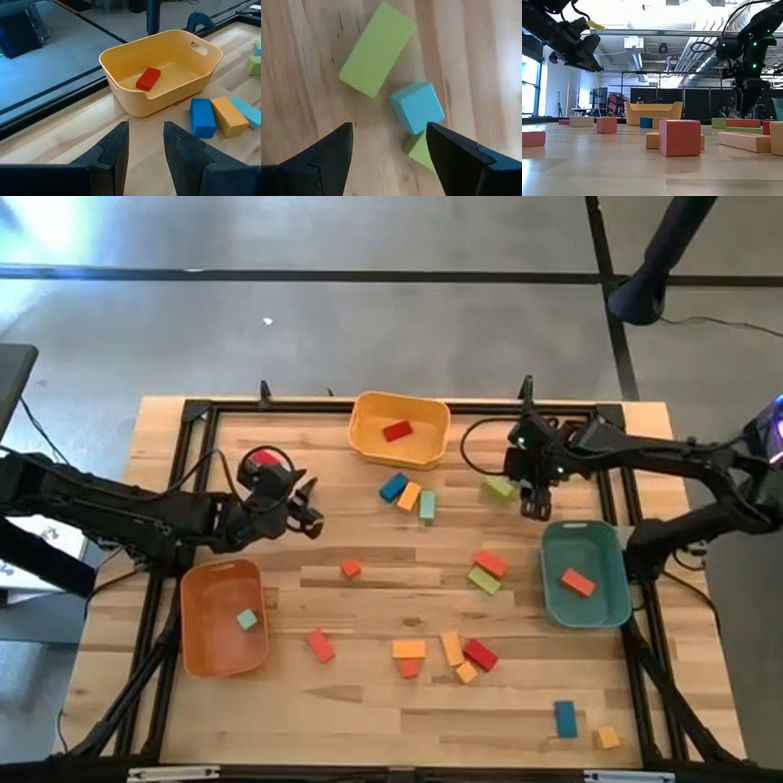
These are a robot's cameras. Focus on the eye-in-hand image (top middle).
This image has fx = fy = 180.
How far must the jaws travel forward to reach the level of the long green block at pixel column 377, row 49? Roughly 0.029 metres
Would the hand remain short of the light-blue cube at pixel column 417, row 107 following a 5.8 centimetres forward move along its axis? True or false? False
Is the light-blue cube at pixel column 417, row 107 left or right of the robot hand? Right
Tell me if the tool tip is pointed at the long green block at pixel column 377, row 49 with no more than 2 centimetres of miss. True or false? False
